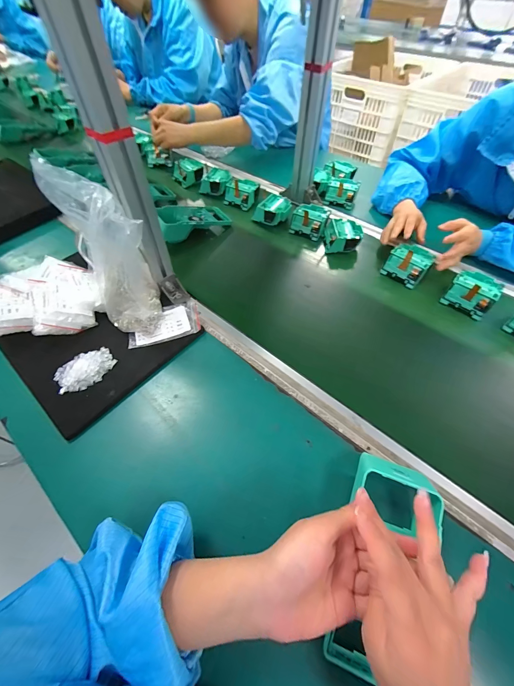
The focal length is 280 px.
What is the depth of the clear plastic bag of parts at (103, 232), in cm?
41.5
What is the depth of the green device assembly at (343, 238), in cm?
63.2
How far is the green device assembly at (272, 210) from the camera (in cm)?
68.9
